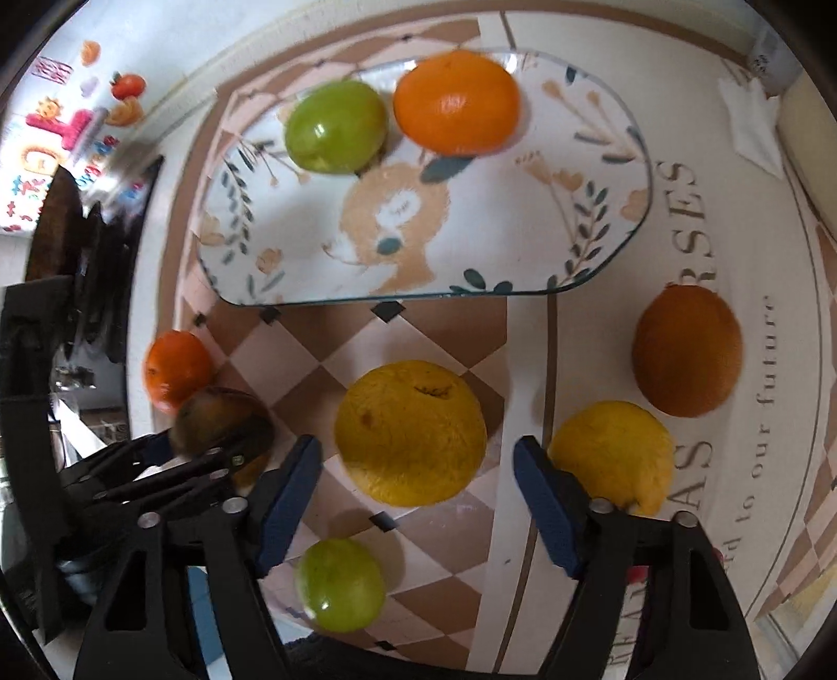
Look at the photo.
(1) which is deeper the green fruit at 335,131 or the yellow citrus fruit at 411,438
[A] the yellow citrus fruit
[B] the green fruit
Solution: [B]
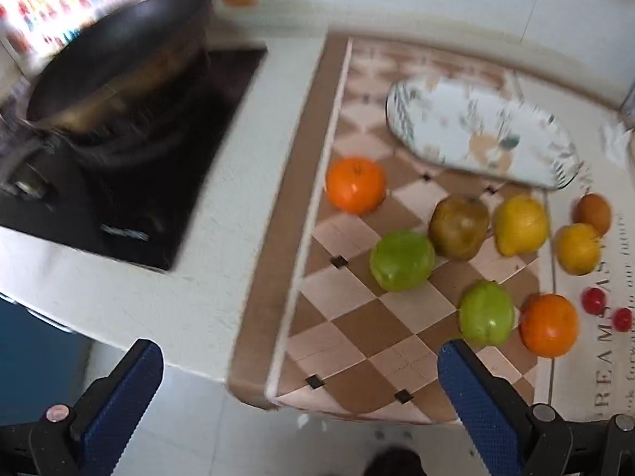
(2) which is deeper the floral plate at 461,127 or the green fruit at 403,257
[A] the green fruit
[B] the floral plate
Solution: [B]
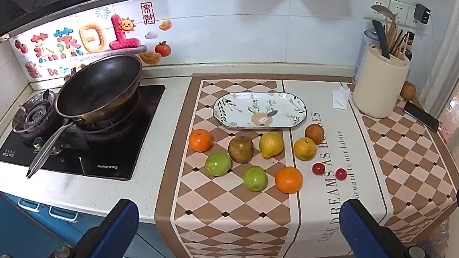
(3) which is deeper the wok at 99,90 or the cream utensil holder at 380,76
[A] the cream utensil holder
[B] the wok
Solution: [B]
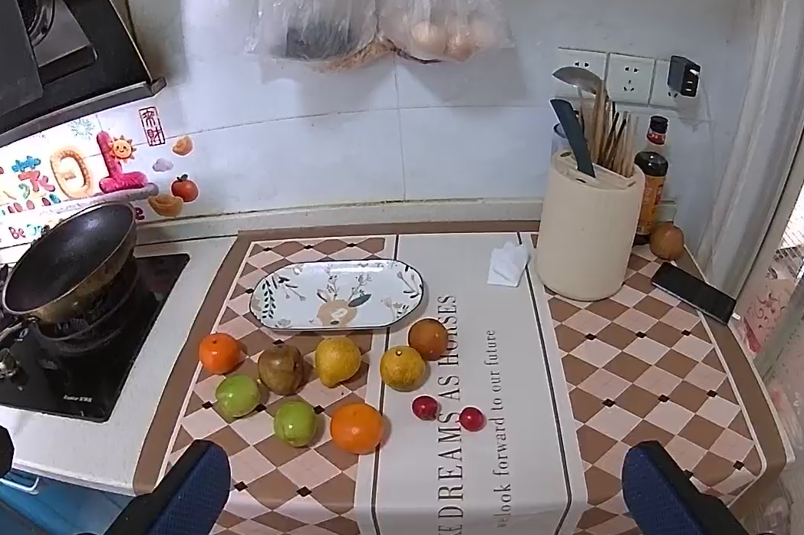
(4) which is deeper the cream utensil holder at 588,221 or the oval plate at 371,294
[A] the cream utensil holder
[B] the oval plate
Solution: [B]
